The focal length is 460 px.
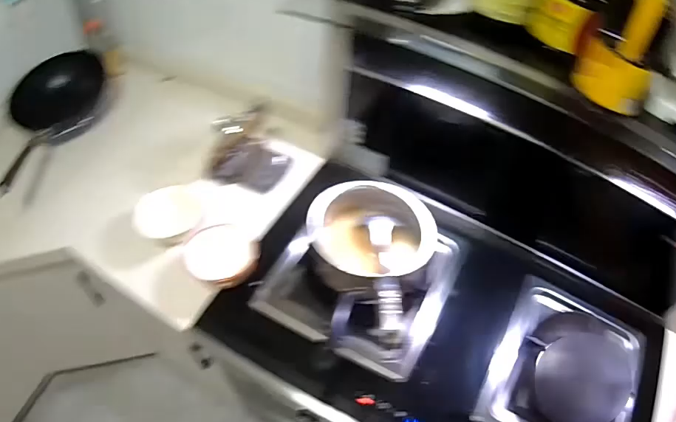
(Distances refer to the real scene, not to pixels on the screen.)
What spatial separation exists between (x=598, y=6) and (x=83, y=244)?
1011 millimetres

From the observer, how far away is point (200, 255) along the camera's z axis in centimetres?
80.5

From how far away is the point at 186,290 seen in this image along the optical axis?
77.6cm

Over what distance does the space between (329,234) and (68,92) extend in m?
0.90

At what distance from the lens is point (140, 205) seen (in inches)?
33.76

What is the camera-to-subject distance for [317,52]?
0.78 m

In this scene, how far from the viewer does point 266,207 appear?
0.91 meters

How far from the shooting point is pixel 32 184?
0.97 m

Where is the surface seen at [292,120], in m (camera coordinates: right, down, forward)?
(-0.099, -0.199, 0.984)

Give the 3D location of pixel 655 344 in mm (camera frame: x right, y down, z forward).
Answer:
(684, 270, 773)

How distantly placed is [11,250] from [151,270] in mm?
398

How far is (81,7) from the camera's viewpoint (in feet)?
3.55

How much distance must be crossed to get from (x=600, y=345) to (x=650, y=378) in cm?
14.9

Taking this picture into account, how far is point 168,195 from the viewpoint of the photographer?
2.983ft

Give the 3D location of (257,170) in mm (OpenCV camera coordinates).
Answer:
(-173, -88, 972)

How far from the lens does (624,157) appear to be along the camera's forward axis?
71.2cm
